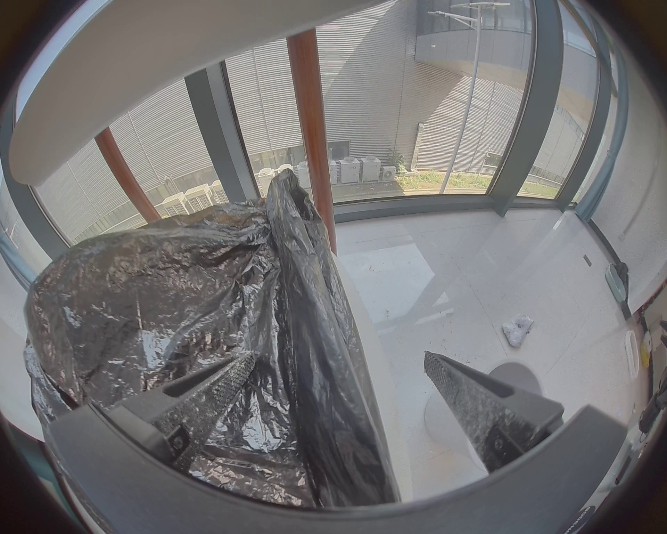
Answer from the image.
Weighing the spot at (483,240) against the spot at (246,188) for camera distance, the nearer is the spot at (246,188).
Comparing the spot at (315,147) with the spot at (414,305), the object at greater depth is the spot at (414,305).
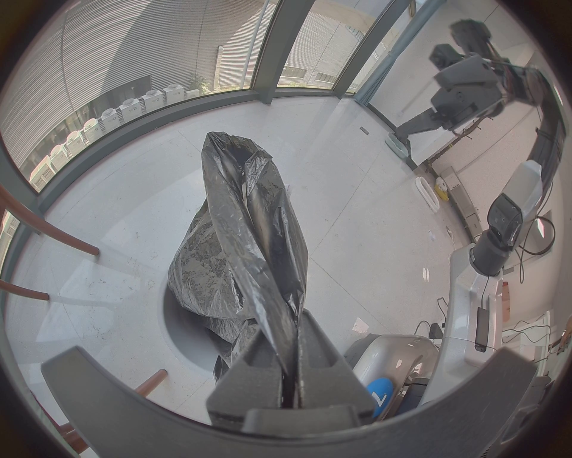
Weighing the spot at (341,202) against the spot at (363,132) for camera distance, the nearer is the spot at (341,202).
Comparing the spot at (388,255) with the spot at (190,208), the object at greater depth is the spot at (388,255).
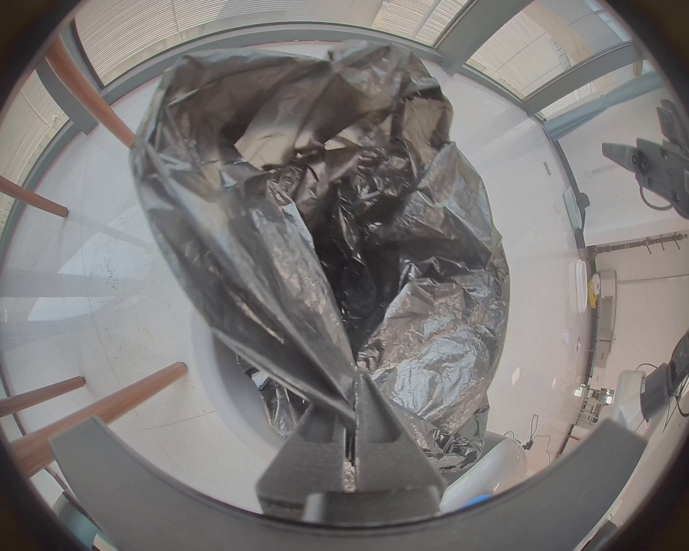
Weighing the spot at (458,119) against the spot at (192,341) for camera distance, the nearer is the spot at (192,341).
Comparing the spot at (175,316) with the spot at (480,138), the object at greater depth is the spot at (480,138).
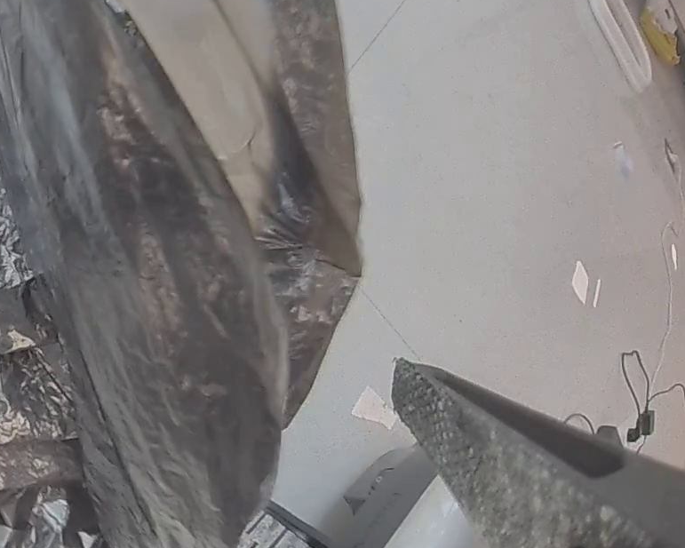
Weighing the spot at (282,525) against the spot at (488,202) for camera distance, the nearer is the spot at (282,525).
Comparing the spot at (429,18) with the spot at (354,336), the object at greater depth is the spot at (429,18).
